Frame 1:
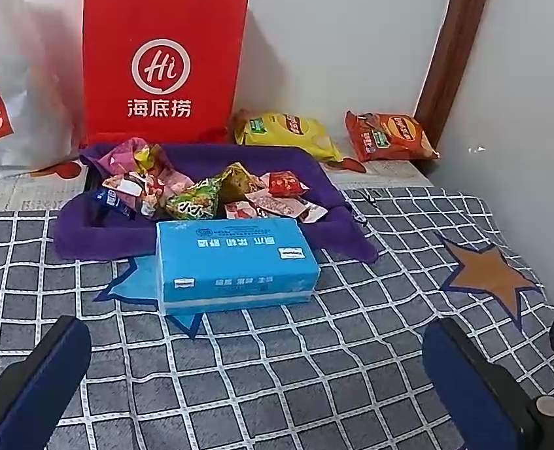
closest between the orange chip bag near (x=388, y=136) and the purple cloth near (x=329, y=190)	The purple cloth.
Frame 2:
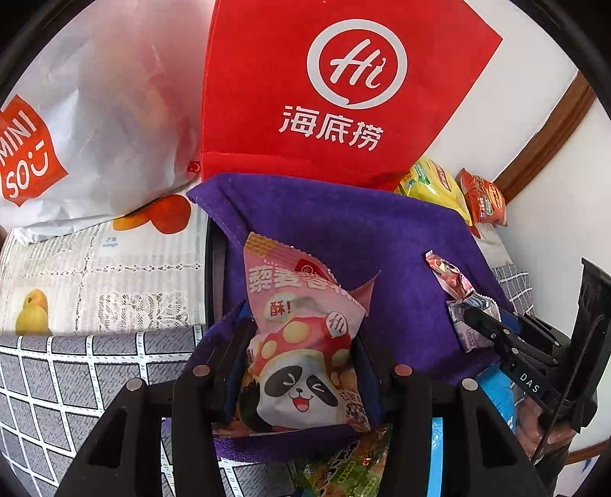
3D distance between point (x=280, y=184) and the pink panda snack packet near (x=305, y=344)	15.4 centimetres.
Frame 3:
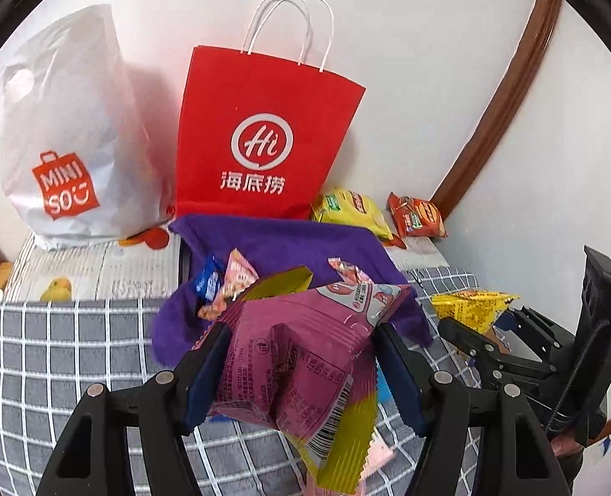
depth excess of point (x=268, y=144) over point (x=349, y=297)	21.9 centimetres.
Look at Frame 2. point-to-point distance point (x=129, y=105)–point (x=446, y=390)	23.6 centimetres.
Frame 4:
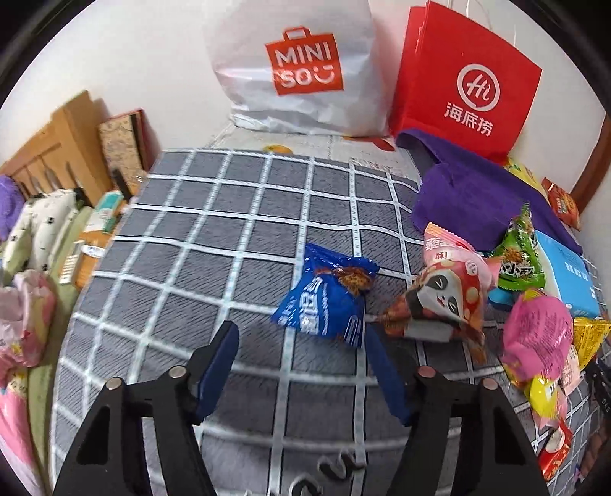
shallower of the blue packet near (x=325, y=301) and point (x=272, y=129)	The blue packet near (x=325, y=301).
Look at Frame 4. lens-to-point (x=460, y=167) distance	28.7 centimetres.
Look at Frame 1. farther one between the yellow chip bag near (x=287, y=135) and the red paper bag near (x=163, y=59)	The yellow chip bag.
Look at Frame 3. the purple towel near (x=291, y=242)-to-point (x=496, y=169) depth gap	11.9 centimetres.
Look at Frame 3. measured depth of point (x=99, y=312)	21.7 centimetres.
